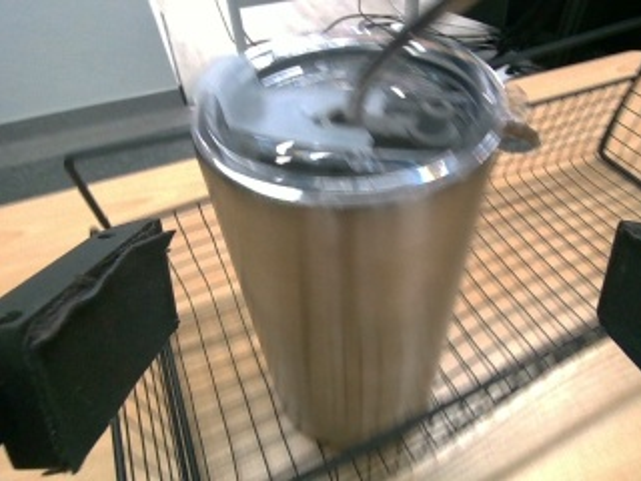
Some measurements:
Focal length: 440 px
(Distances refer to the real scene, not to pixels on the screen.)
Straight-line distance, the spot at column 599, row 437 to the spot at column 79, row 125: 1.85 m.
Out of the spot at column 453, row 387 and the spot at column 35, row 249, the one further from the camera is the spot at column 35, row 249.
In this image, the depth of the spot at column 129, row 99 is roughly 1.65 m.
